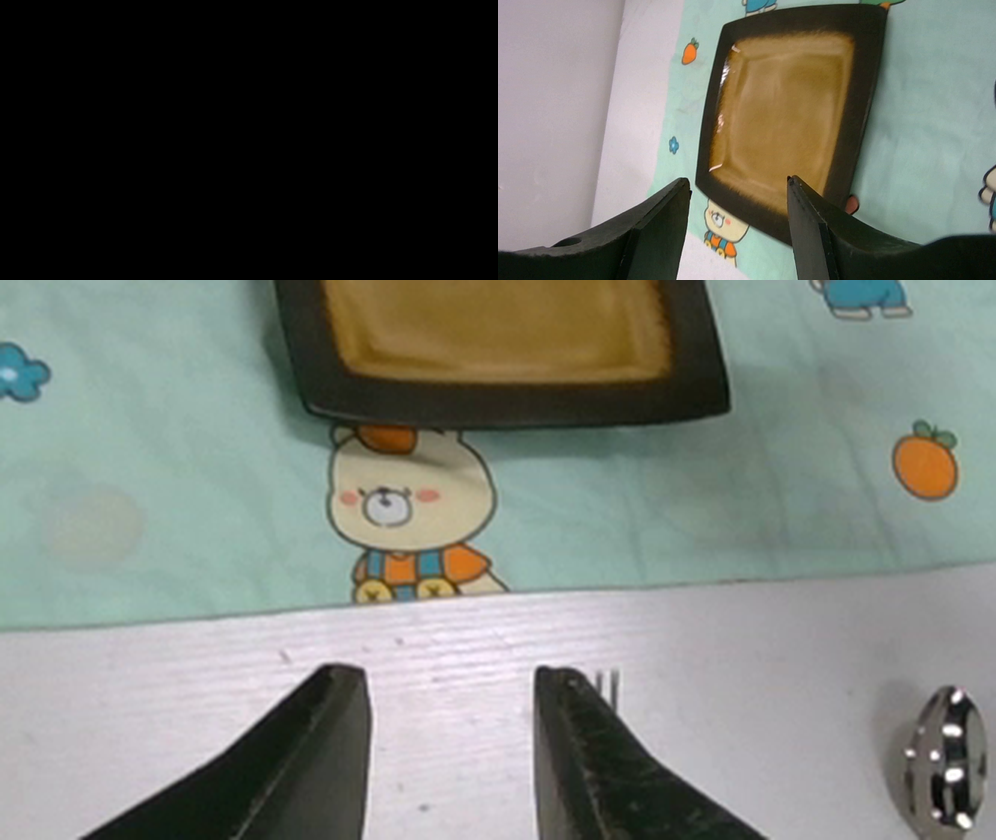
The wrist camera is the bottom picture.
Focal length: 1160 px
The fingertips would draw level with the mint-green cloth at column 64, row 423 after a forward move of 8.8 inches.
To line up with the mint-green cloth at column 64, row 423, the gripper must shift left.
